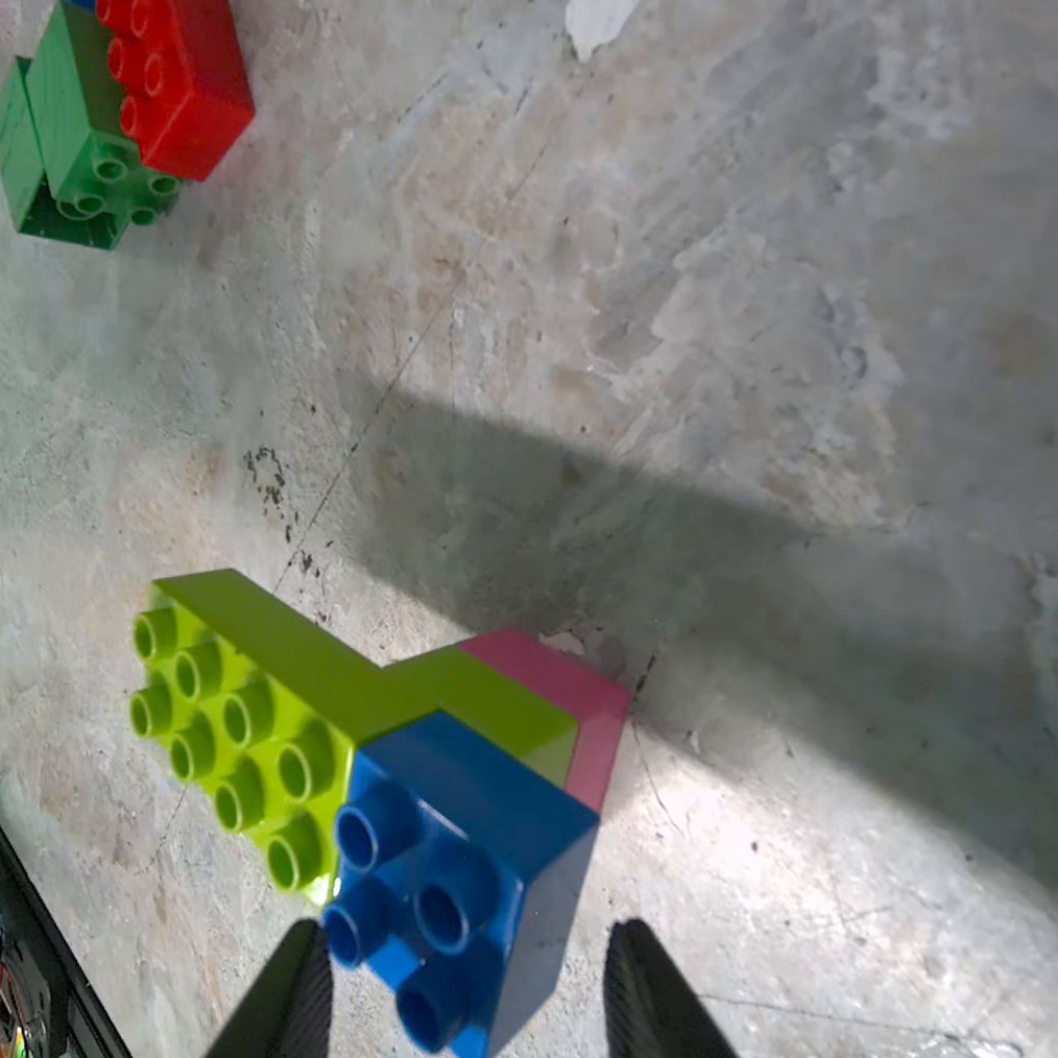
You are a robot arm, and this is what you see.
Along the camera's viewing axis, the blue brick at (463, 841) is 3 inches out.
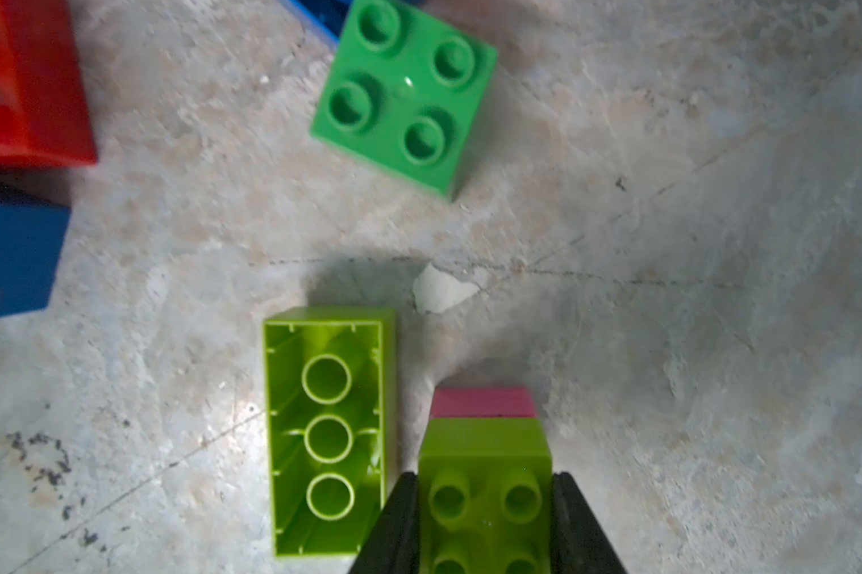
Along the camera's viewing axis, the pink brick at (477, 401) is 5 inches out.
